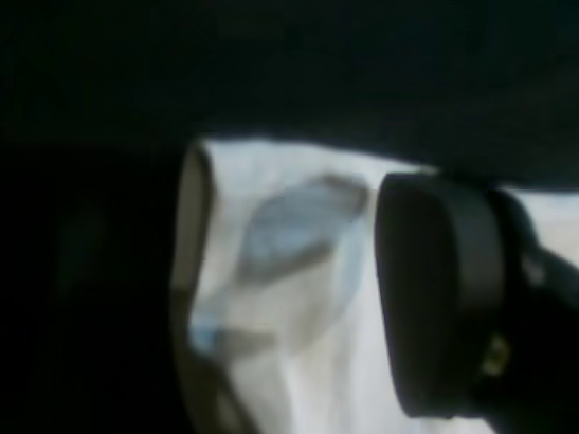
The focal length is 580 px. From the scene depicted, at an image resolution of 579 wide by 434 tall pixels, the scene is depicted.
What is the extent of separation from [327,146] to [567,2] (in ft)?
0.253

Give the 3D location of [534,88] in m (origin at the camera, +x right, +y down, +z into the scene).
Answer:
(0.062, -0.033, 0.156)

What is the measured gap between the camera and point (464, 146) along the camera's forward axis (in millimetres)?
150

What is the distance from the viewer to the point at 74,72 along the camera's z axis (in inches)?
4.53

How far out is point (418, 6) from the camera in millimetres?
141

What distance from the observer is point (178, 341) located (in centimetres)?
11.8

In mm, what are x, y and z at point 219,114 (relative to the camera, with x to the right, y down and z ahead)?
(-16, -22, 127)

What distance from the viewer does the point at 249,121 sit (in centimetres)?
12.9

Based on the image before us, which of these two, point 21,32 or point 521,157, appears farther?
point 521,157

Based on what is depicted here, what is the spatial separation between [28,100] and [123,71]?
0.020 m

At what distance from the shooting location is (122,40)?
0.118 metres

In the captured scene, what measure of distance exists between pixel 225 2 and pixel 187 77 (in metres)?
0.018

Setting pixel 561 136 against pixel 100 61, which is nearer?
pixel 100 61

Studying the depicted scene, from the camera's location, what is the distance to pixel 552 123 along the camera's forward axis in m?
0.159

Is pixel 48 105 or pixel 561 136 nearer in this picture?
pixel 48 105

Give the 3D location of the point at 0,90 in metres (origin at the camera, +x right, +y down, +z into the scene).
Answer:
(-0.058, -0.025, 0.110)

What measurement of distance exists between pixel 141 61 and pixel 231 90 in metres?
0.020

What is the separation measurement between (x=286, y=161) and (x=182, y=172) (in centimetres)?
2.3

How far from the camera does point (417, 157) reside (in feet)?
0.478

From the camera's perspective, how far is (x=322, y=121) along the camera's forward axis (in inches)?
5.34
